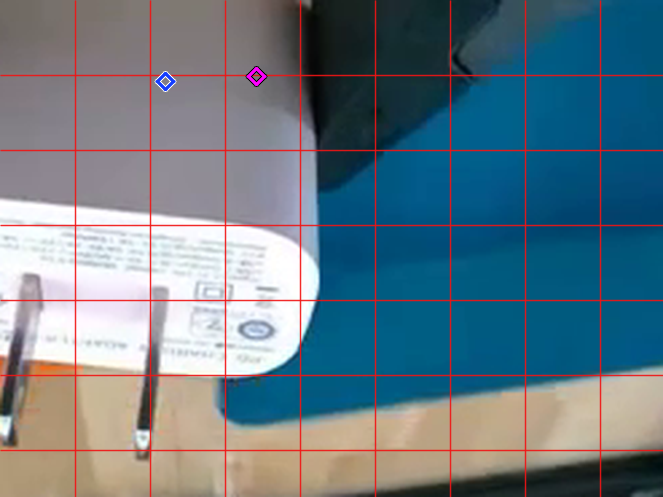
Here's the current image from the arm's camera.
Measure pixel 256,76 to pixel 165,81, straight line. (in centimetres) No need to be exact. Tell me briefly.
Looks like 1 centimeter.
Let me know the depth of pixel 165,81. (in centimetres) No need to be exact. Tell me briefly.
About 9 centimeters.
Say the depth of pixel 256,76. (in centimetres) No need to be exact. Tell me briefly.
Depth: 9 centimeters.
